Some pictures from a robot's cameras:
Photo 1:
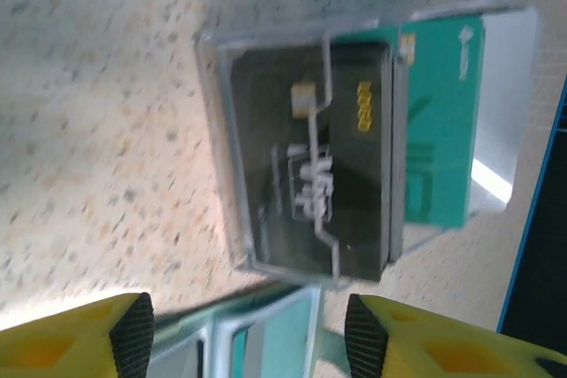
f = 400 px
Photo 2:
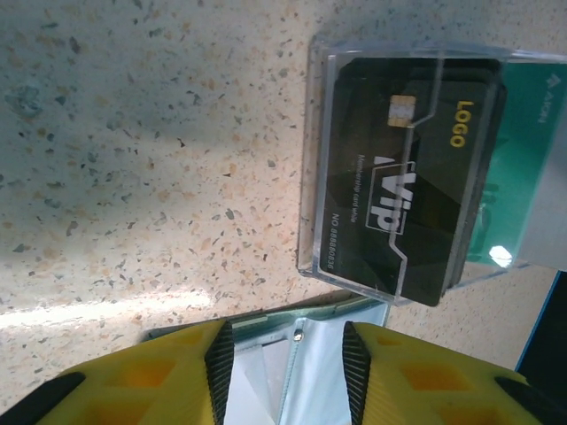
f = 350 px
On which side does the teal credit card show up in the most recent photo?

Right.

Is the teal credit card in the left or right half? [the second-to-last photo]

Right.

